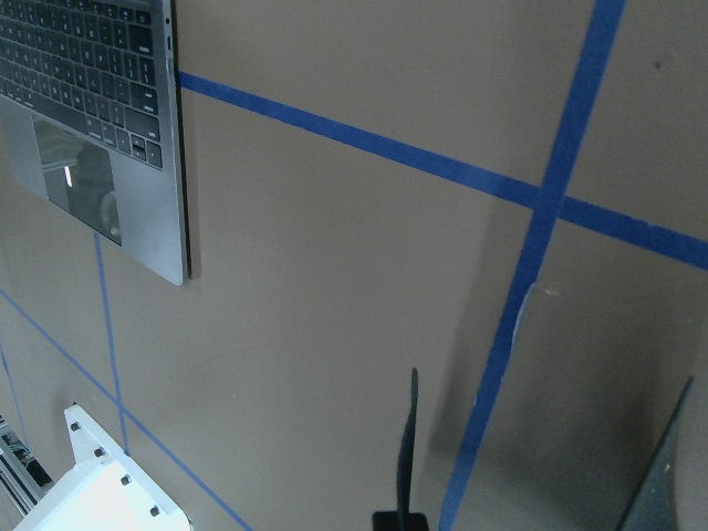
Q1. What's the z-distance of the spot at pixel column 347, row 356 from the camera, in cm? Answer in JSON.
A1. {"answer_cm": 31.5}

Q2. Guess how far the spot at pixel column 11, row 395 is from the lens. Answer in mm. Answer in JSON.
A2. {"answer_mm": 925}

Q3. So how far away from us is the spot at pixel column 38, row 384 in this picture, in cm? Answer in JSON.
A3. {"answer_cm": 78.7}

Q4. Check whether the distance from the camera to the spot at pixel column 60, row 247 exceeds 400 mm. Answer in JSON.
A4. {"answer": true}

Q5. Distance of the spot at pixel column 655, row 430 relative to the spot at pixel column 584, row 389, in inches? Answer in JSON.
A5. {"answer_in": 1.2}

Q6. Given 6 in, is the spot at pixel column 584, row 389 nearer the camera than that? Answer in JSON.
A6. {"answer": false}

